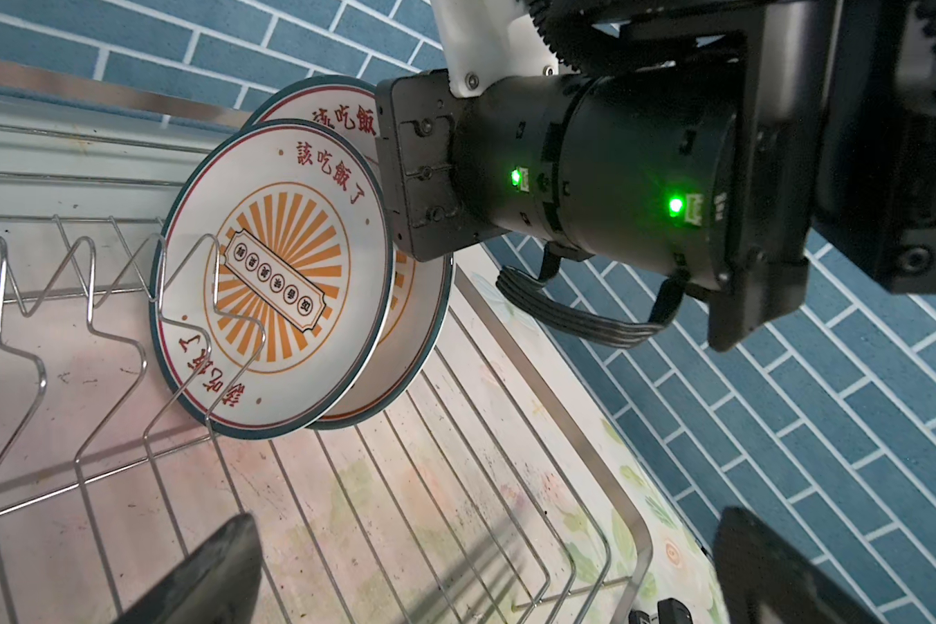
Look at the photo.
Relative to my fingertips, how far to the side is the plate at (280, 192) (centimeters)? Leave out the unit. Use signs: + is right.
-13.0

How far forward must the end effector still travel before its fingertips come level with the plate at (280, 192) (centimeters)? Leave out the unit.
22.8

